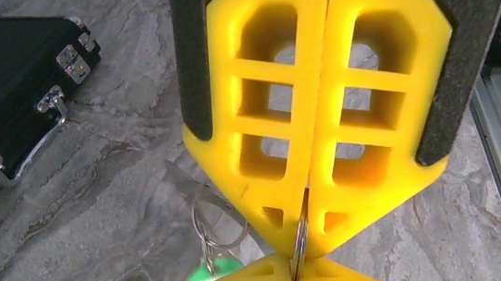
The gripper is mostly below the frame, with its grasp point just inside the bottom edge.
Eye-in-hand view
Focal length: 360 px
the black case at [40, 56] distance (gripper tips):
415 millimeters.
